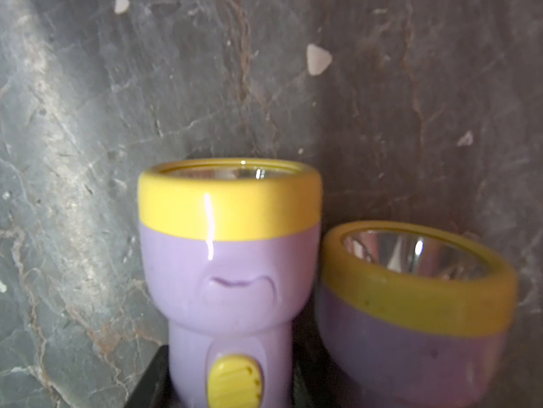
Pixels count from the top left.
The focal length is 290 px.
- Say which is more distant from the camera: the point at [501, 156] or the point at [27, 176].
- The point at [501, 156]
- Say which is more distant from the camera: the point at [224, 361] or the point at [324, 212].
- The point at [324, 212]
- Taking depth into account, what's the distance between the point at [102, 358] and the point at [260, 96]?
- Around 4.1 inches
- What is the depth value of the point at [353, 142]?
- Around 4.2 inches
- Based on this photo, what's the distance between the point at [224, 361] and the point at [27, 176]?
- Around 3.2 inches
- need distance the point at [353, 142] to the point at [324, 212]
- Around 1.0 inches
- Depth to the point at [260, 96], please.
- Around 3.8 inches
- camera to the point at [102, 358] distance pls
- Around 3.9 inches
